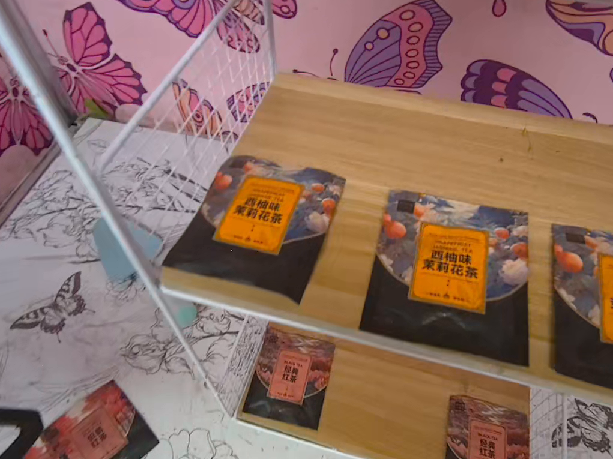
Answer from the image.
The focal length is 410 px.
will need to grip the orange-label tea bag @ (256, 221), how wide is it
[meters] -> About 0.038m, judging by the image.
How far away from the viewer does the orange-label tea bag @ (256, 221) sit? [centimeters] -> It's about 23.3cm away.
